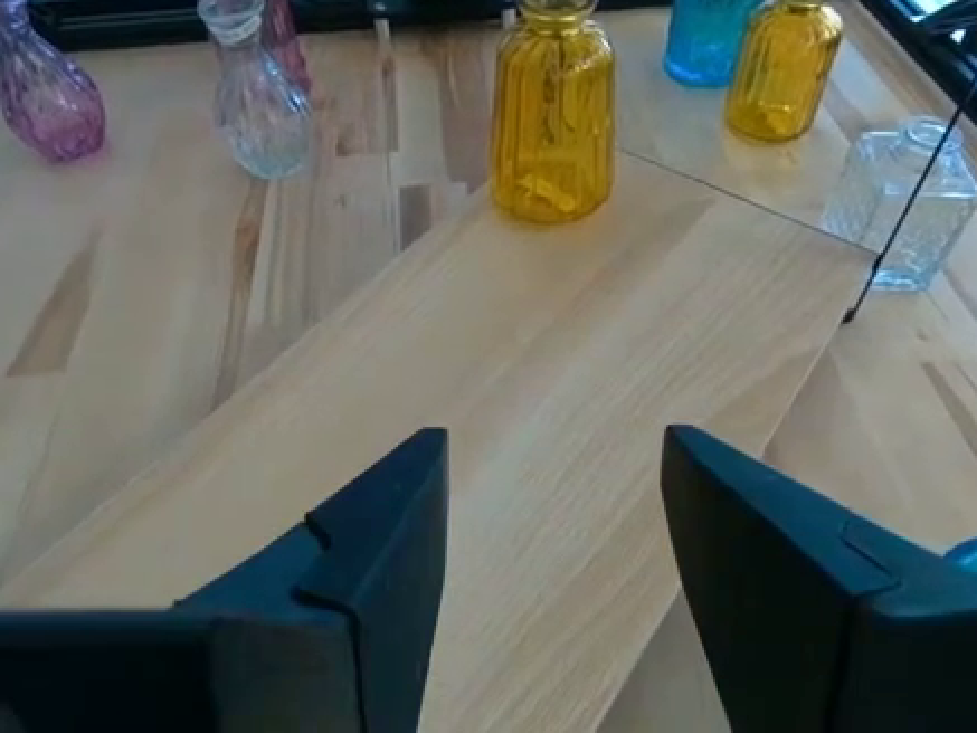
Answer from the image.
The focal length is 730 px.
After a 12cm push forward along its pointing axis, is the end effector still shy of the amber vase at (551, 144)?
Yes

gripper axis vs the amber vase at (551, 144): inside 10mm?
No

